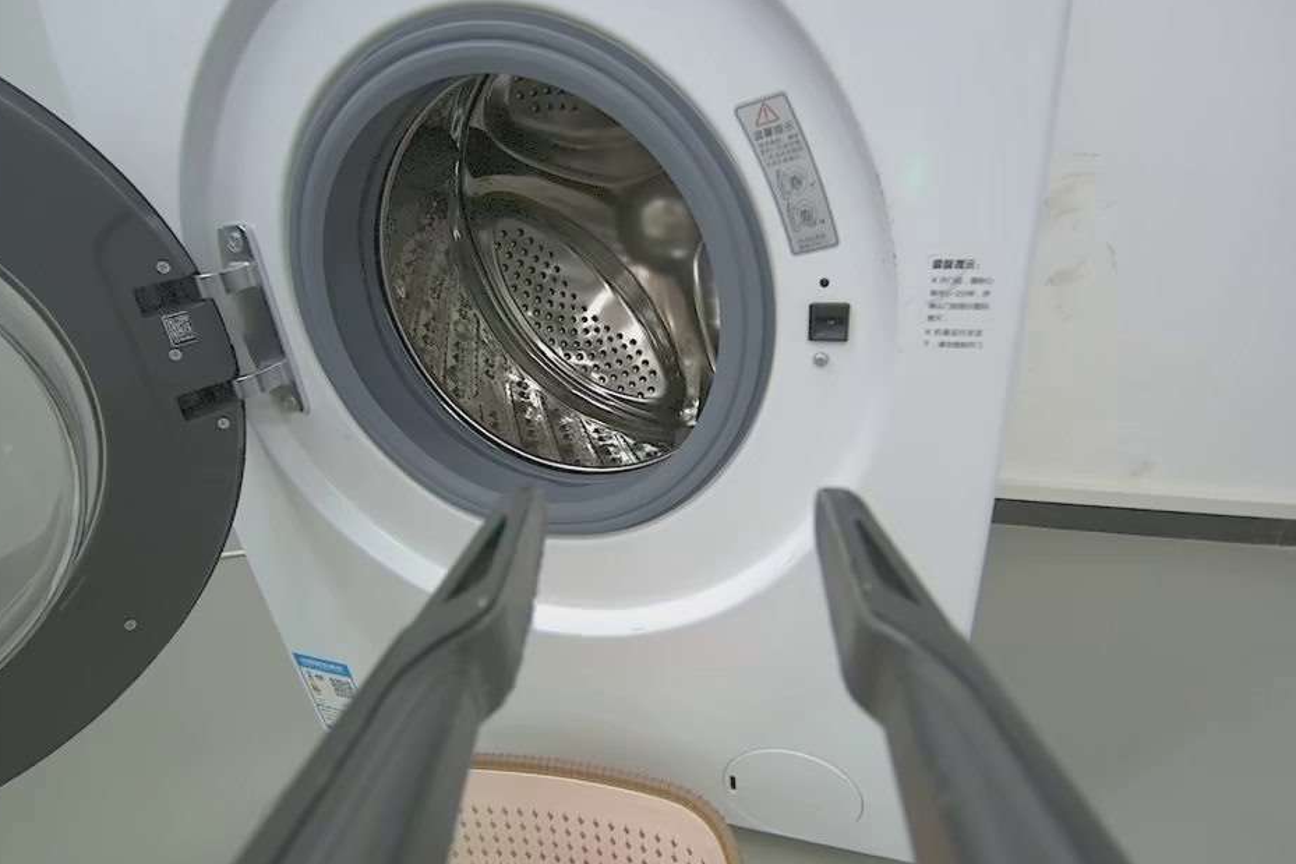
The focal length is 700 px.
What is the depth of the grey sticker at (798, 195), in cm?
35.0
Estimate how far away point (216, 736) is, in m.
0.801
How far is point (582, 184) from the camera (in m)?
0.780
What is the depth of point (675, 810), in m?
0.516
